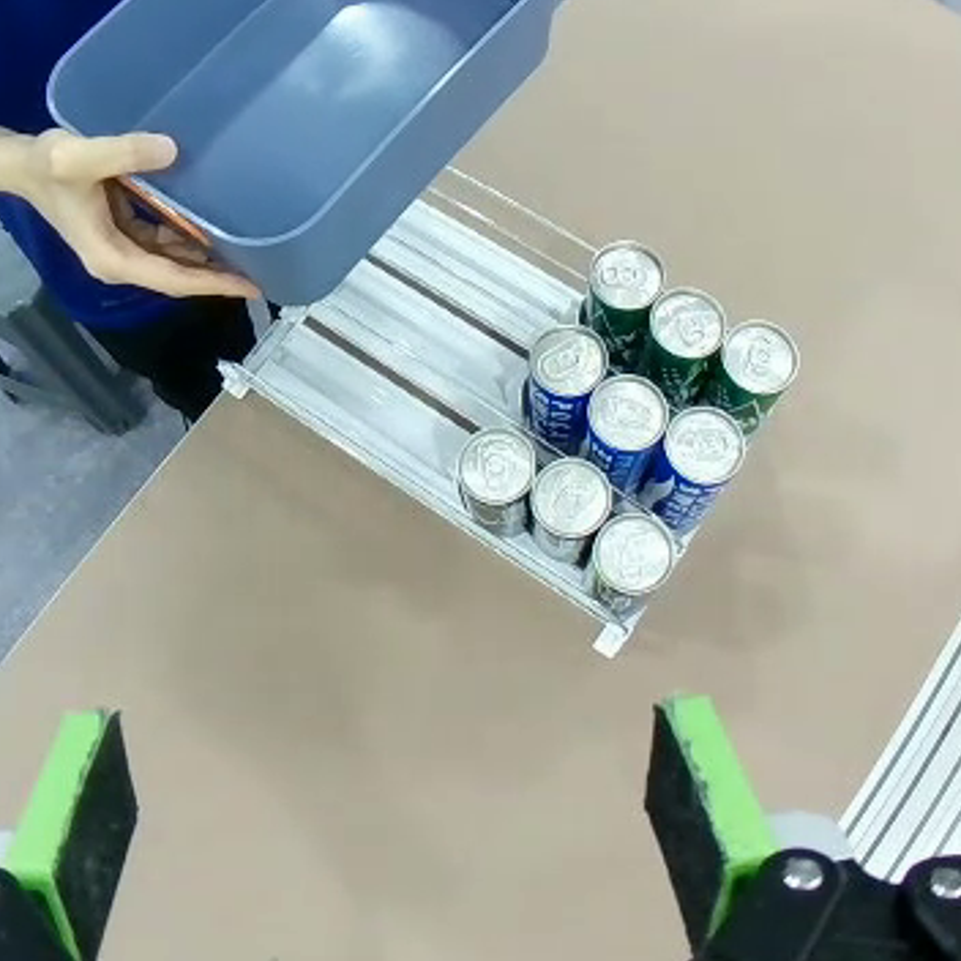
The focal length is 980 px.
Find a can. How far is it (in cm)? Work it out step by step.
Location: (626, 424)
Edges: (608, 477), (638, 378)
Span in pixels = sqrt((638 - 608)**2 + (477 - 378)**2) = 103 px
True span ~ 6.9 cm
Depth = focal length * true span / span in pixels = 980 * 6.9 / 103 = 65.7 cm
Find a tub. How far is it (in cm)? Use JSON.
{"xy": [309, 61], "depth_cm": 62.3}
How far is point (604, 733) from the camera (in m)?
0.683
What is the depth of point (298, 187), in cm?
59.0
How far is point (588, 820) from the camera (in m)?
0.663
